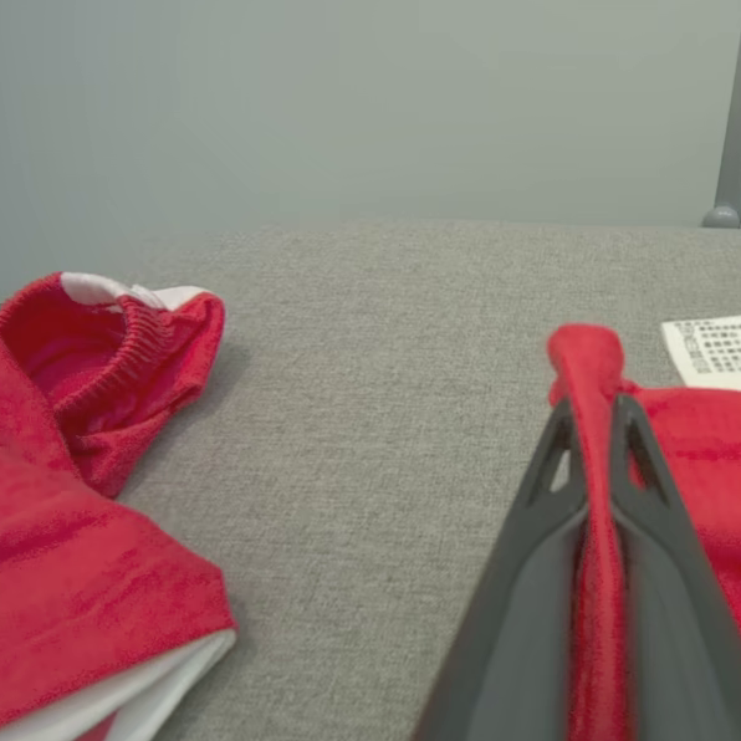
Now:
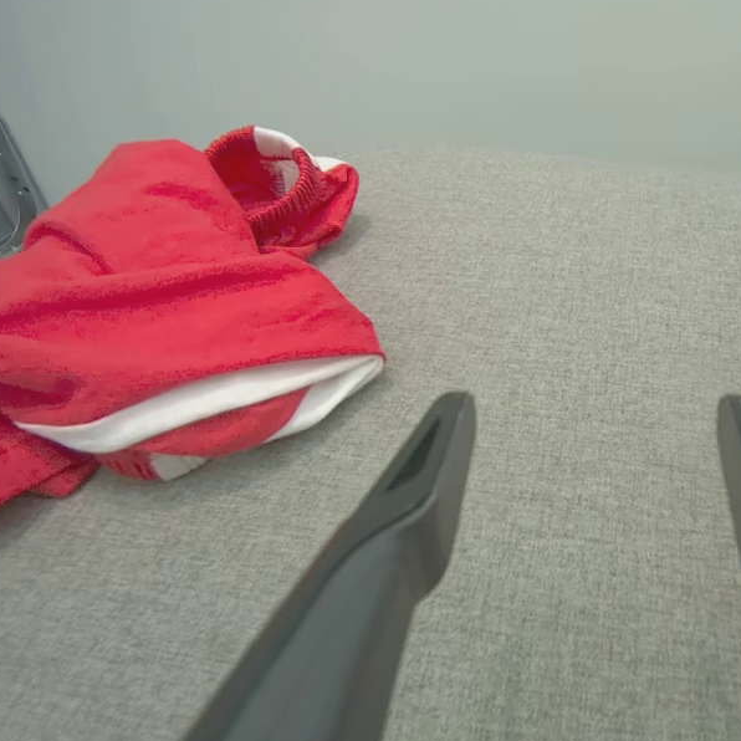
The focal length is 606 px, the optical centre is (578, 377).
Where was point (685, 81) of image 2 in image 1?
[634, 108]
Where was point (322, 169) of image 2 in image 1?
[169, 309]
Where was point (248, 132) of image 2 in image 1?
[53, 281]
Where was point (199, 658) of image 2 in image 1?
out of view
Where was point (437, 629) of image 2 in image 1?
out of view
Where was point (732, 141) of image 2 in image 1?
[691, 168]
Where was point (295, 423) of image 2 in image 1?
out of view
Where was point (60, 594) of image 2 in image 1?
out of view
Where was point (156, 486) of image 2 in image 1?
out of view
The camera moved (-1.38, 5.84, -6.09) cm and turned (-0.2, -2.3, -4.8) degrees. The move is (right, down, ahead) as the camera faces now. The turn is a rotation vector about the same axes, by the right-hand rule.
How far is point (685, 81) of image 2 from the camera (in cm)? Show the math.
In image 1: (634, 108)
Lens distortion: small
With the camera's turn undone = (634, 108) rotated by (0.2, 2.3, 4.8) degrees = (681, 111)
Disparity in y = 111 − 81 = 30 px
Pixels from centre = 111 − 377 = -266 px
Depth = (focal length × move down − pixels from centre × move ahead) / disparity = (606 × 5.84 − (-266) × (-6.09)) / 30 = (3539.04 − 1619.94) / 30 = 1919.1 / 30 = 64.0 cm
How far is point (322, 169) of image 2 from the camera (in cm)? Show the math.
In image 1: (169, 309)
Lens distortion: small
With the camera's turn undone = (169, 309) rotated by (0.2, 2.3, 4.8) degrees = (210, 276)
Disparity in x = 210 − 322 = -112 px
Pixels from centre = 210 − 578 = -368 px
Depth = (focal length × move right − pixels from centre × move ahead) / disparity = (606 × (-1.38) − (-368) × (-6.09)) / (-112) = (-836.28 − 2241.12) / (-112) = -3077.4 / (-112) = 27.5 cm
